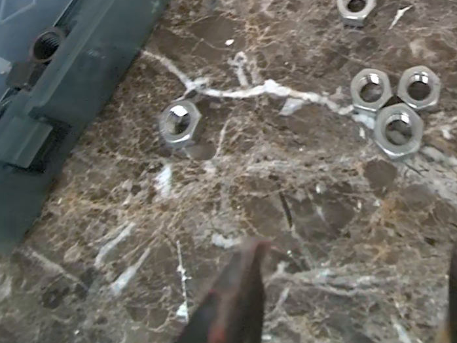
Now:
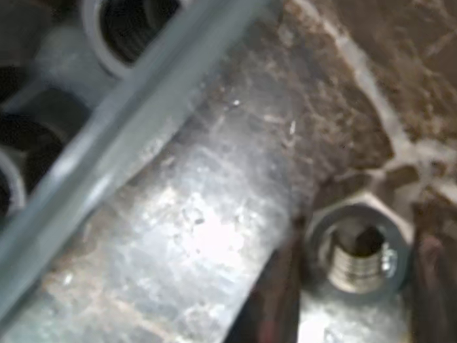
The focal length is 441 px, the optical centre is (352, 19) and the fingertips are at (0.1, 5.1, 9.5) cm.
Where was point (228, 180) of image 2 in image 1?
[126, 126]
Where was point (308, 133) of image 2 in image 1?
[155, 95]
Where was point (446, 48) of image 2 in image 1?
[198, 46]
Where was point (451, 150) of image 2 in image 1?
[206, 78]
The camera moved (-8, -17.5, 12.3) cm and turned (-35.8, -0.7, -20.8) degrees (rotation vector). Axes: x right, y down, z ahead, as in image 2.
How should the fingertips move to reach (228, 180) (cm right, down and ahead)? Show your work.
In image 1: (126, 126)
Lens distortion: small
Without the rotation = (126, 126) rotated by (35.8, 0.7, 20.8) degrees = (137, -255)
Disparity in y = -255 - 180 = -435 px
Pixels from centre = -255 - 19 = -274 px
Depth = (focal length * move down - pixels from centre * move ahead) / disparity = (441 * (-17.5) - (-274) * 12.3) / (-435) = (-7717.5 - (-3370.2)) / (-435) = -4347.3 / (-435) = 10.0 cm
Right of the camera: about -2.8 cm
Down from the camera: about 3.4 cm
From the fingertips = (right, down, depth) - fingertips = (-2.8, 3.4, 10.0) - (0.1, 5.1, 9.5) = (-2.9, -1.7, 0.5) cm
Would closing now pinch that exact spot? maybe
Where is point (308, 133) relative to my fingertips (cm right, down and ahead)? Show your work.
In image 1: (155, 95)
Lens distortion: small
Without the rotation = (155, 95) rotated by (35.8, 0.7, 20.8) degrees = (172, -281)
Disparity in y = -281 - 133 = -414 px
Pixels from centre = -281 - 19 = -300 px
Depth = (focal length * move down - pixels from centre * move ahead) / disparity = (441 * (-17.5) - (-300) * 12.3) / (-414) = (-7717.5 - (-3690)) / (-414) = -4027.5 / (-414) = 9.7 cm
Right of the camera = (x - centre x) * depth / focal length = (308 - 352) * 9.7 / 441 = -1.0 cm
Down from the camera = (y - centre y) * depth / focal length = (133 - 19) * 9.7 / 441 = 2.5 cm
From the fingertips = (right, down, depth) - fingertips = (-1.0, 2.5, 9.7) - (0.1, 5.1, 9.5) = (-1.1, -2.6, 0.2) cm
Would closing now pinch that exact spot? no
